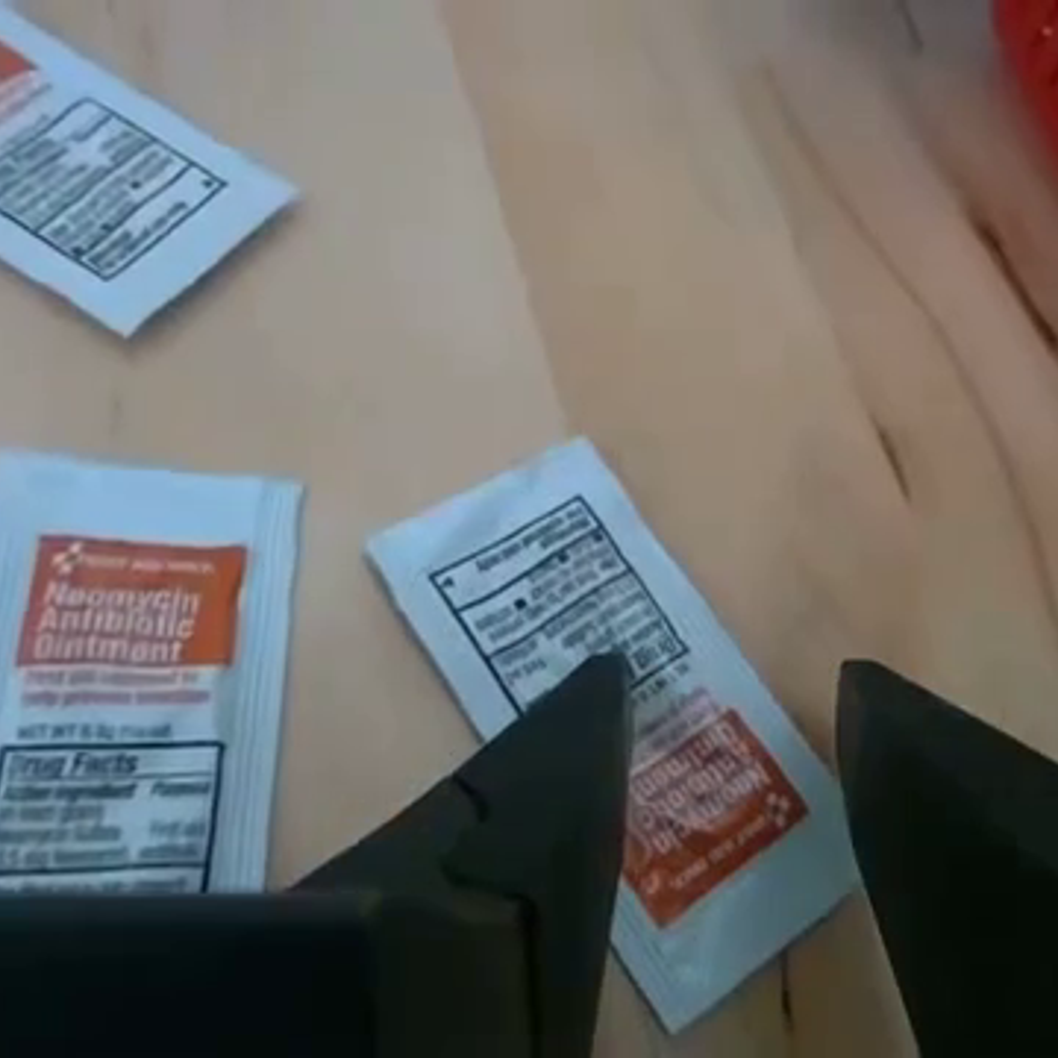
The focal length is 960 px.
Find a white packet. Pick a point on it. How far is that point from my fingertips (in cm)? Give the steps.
Where the fingertips would meet: pixel (736, 691), depth ≈ 10.9 cm
White packet: pixel (533, 574), depth ≈ 11.5 cm
Forward = object depth - fingertip depth = 11.5 - 10.9 = 0.6 cm
Right of the fingertips ≈ -2.4 cm
Down from the fingertips ≈ -1.3 cm
Total distance = sqrt(forward^2 + right^2 + down^2) = sqrt(0.6^2 + (-2.4)^2 + (-1.3)^2) = 2.8 cm
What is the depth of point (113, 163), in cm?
12.6
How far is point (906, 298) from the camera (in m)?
0.145
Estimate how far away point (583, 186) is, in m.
0.141
